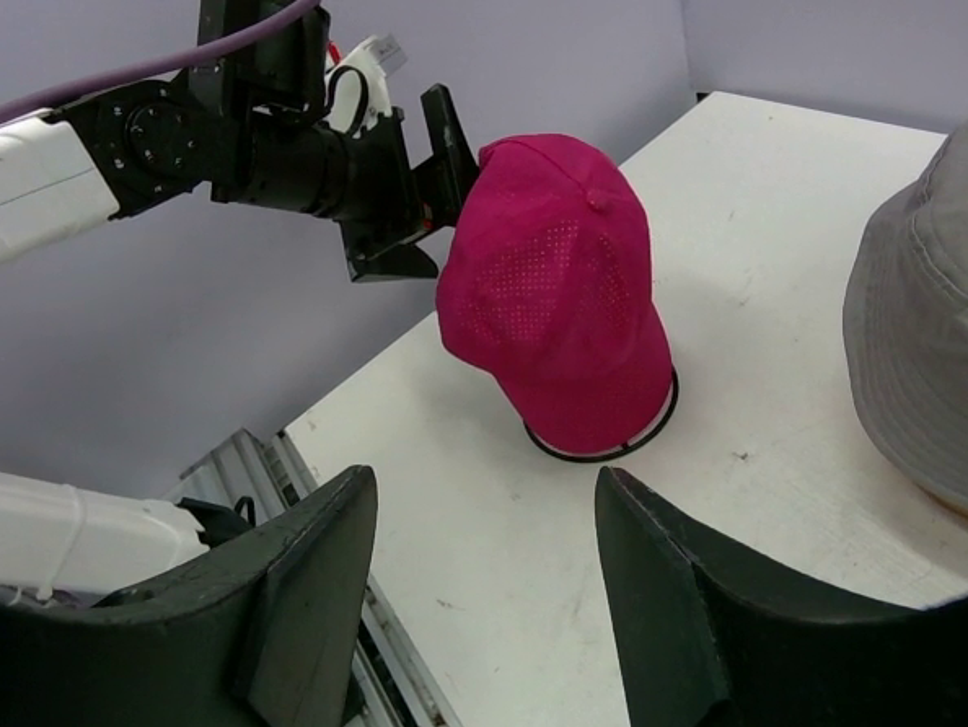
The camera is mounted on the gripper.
In Hebrew reading order, which of the pink cap at x=545, y=289 or the grey brim would be read last? The pink cap.
Which of the pink cap at x=545, y=289 or the grey brim survives longer if the picture is cropped upward from its bottom? The pink cap.
Splitting the picture with one vertical line so the pink cap at x=545, y=289 and the grey hat land on different sides, which side gets the pink cap at x=545, y=289: left or right? Left.
Pushing the grey brim from its right side in the image, would it travel toward the middle or the edge of the photo? The middle.
